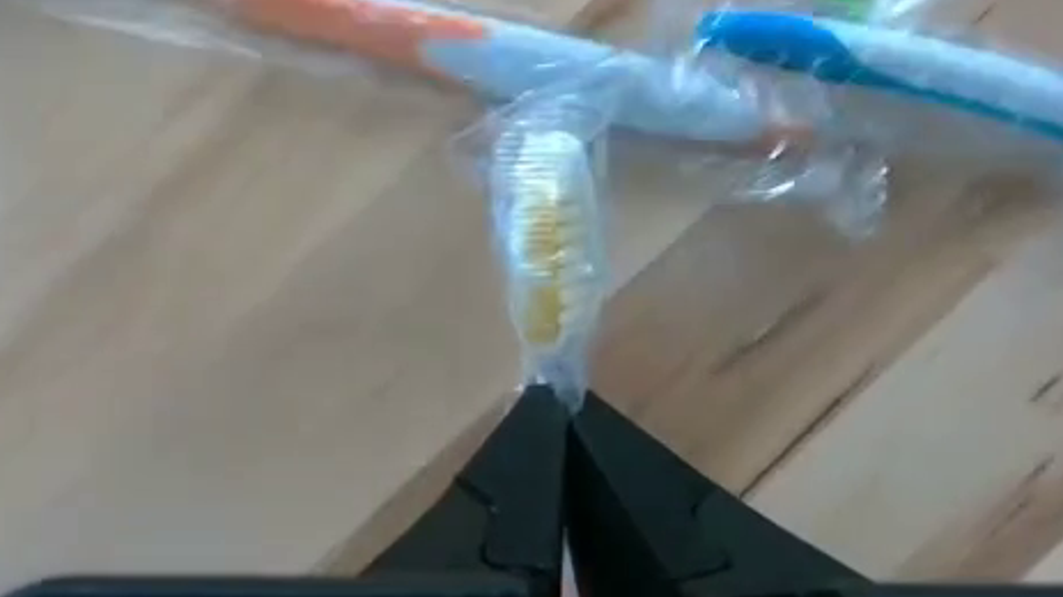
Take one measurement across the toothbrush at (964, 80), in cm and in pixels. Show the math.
Real span: about 1.1 cm
Edges: (957, 108), (973, 49)
Apparent span = sqrt((973 - 957)^2 + (108 - 49)^2) = 61 px
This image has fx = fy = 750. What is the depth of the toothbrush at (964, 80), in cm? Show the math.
Distance = focal length * real span / apparent span = 750 * 1.1 / 61 = 13.5 cm
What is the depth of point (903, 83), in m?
0.131
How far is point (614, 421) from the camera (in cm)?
9.1
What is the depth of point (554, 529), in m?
0.066
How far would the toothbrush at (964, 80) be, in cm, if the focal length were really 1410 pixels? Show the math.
Distance = focal length * real span / apparent span = 1410 * 1.1 / 61 = 25.4 cm
